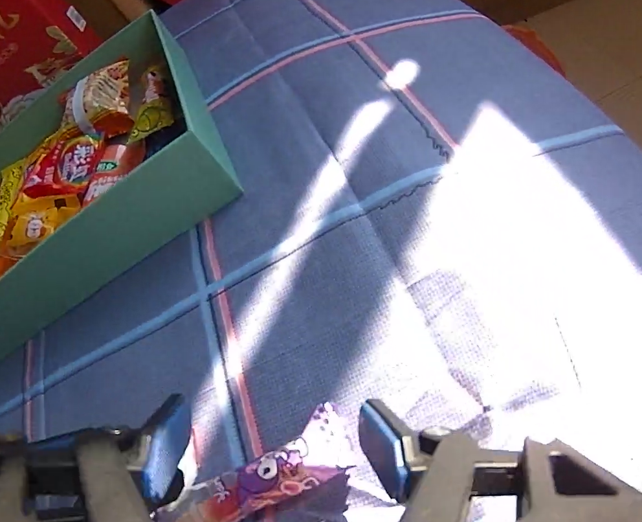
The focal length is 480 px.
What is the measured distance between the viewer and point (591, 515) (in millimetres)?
57

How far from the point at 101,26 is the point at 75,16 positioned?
63 millimetres

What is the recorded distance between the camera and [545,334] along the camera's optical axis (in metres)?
0.190

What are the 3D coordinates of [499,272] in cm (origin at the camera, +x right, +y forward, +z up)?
(8.3, 21.2, -0.4)

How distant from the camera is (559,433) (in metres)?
0.164

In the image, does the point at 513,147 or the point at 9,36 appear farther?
the point at 9,36

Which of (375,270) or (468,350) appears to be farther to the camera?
(375,270)

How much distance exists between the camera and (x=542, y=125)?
26.5 centimetres

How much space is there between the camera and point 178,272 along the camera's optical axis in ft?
0.911

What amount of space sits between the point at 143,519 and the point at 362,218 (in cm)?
20.3

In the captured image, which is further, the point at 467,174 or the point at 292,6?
the point at 292,6

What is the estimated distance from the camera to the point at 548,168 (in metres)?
0.244

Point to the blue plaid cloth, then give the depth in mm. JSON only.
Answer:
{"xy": [385, 137], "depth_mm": 275}

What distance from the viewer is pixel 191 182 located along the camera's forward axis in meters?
0.269

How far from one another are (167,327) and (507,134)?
0.743ft

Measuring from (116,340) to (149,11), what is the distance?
0.307 meters

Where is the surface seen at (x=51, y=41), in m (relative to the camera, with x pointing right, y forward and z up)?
(-0.265, 0.395, 0.229)

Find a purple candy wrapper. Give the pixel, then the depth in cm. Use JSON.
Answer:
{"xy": [262, 490], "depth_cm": 17.7}

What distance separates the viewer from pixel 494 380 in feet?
0.606
